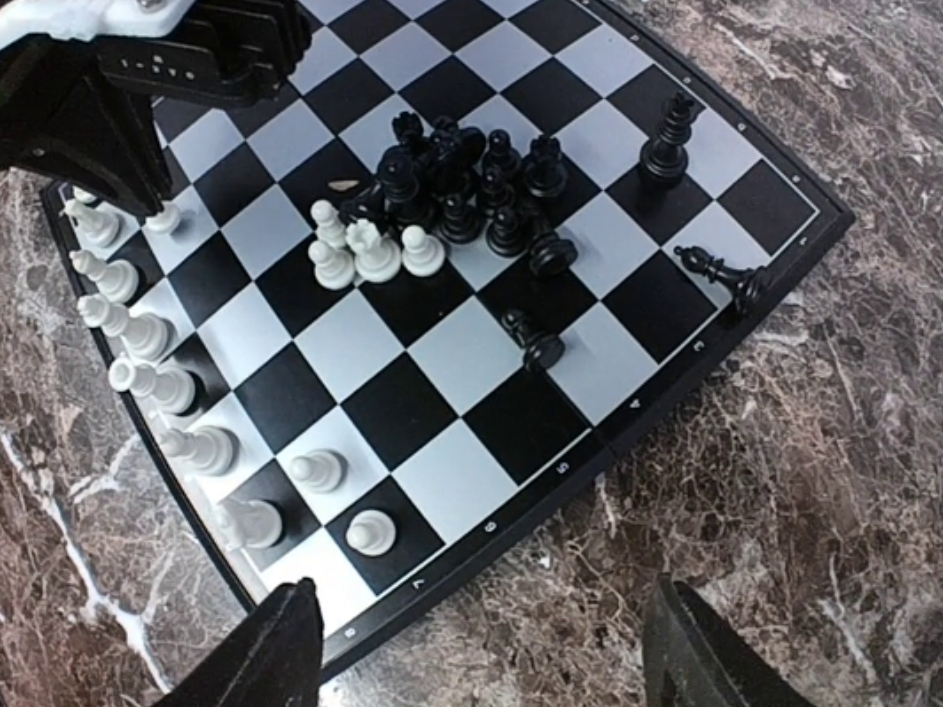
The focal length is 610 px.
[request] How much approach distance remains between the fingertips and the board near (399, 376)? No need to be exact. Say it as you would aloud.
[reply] twelve centimetres
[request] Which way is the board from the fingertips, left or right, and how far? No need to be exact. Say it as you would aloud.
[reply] left by three centimetres
